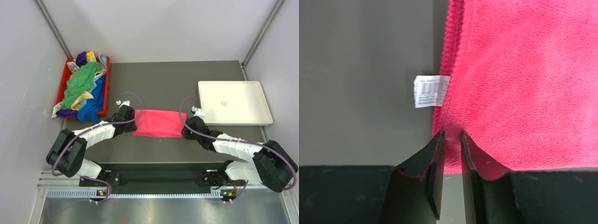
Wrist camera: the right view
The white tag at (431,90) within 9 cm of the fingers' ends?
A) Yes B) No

A

